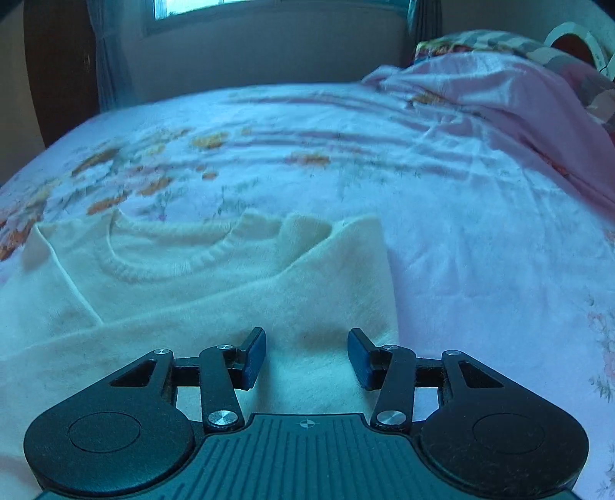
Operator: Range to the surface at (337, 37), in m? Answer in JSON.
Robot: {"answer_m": 1.243}
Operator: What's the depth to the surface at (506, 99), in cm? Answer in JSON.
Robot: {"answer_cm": 38.3}
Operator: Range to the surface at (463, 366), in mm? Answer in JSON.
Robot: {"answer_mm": 78}
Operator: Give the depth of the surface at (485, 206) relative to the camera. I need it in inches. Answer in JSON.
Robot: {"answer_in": 10.8}
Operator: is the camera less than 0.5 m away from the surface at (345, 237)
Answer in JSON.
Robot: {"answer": true}
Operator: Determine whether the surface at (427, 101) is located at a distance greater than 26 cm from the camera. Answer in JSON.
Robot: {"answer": true}
